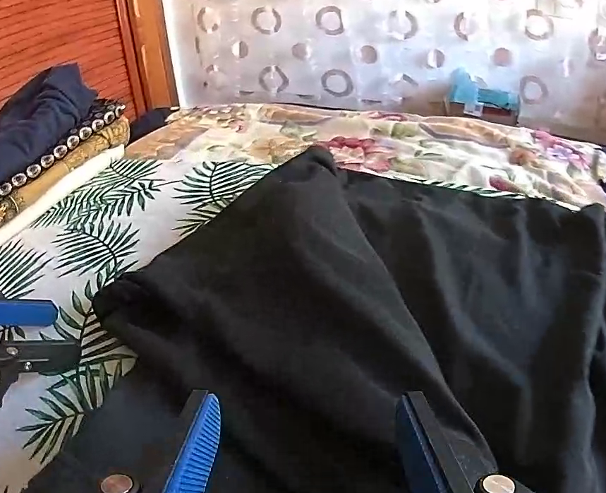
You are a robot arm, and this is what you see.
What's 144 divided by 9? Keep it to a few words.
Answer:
It's 16.
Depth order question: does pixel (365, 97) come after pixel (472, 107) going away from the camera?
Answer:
yes
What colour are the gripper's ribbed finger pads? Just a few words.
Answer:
They're blue.
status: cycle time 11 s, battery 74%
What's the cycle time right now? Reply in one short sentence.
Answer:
The cycle time is 11 s.
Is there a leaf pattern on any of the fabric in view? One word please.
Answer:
Yes
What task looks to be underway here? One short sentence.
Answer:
It looks like a piece of clothing or cloth is being folded on a bed.
